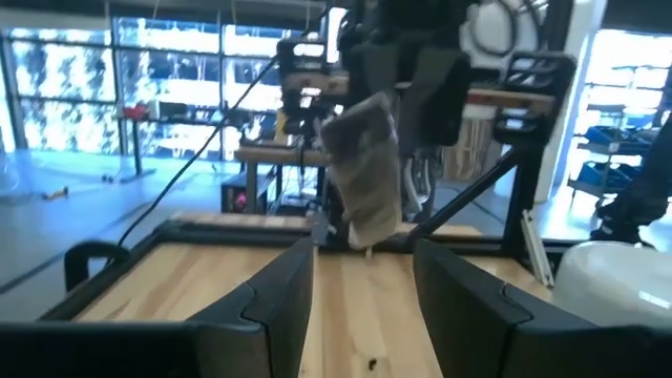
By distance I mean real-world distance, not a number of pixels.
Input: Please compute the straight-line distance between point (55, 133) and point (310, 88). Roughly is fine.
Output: The distance of point (55, 133) from point (310, 88) is about 216 in.
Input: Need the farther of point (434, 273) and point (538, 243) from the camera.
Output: Comparing point (538, 243) and point (434, 273), the more distant object is point (538, 243).
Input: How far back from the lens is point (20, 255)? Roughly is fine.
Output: The range from the camera to point (20, 255) is 89 in.
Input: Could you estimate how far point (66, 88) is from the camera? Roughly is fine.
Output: The depth of point (66, 88) is 164 in.
